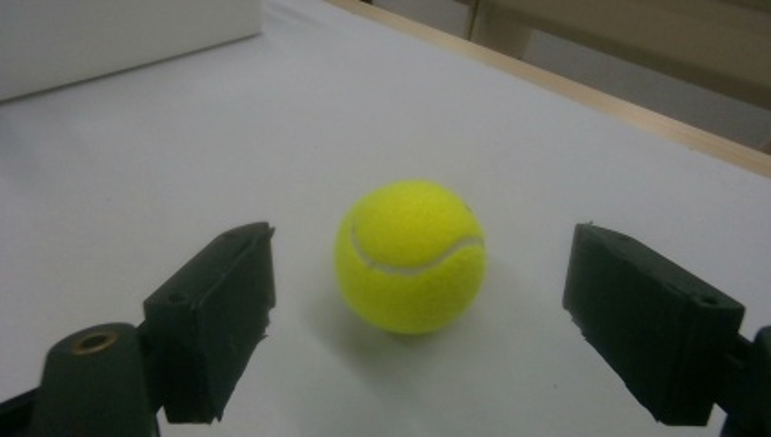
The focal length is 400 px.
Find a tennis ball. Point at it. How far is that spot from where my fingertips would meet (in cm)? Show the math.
Where the fingertips would meet: pixel (416, 241), depth ≈ 11.2 cm
Tennis ball: pixel (410, 235), depth ≈ 14.8 cm
Ahead = object depth − fingertip depth = 14.8 − 11.2 = 3.6 cm
Right of the fingertips ≈ 0.1 cm
Down from the fingertips ≈ 0.0 cm
Straight-line distance = √(ahead² + right² + down²) = √(3.6² + 0.1² + 0.0²) = 3.6 cm
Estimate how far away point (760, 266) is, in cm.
24.1
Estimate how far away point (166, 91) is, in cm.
32.6
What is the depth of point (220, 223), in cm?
23.1
